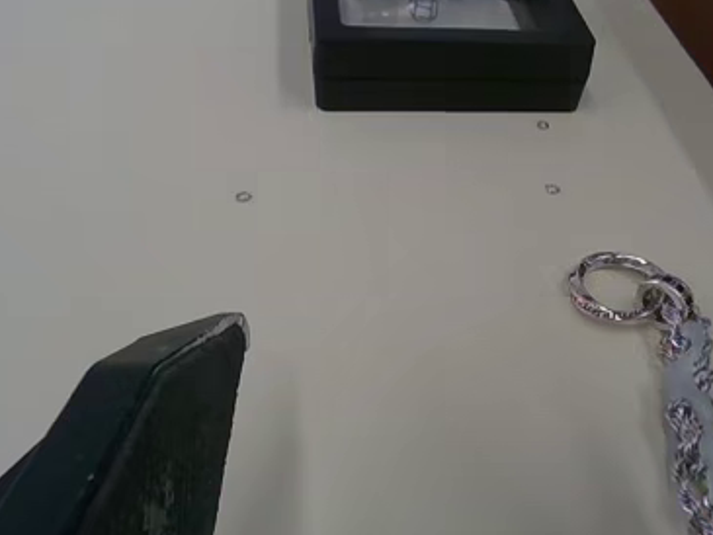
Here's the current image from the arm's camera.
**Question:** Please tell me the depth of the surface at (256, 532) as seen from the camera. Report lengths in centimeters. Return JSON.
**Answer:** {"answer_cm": 11.4}

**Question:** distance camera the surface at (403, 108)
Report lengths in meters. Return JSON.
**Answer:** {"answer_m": 0.193}

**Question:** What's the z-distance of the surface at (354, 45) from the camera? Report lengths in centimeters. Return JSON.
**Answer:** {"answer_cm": 18.1}

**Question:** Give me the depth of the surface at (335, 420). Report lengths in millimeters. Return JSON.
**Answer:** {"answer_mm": 127}

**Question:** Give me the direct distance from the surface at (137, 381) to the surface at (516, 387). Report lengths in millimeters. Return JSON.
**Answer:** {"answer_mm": 75}

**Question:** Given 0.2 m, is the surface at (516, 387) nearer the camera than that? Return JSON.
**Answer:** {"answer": true}

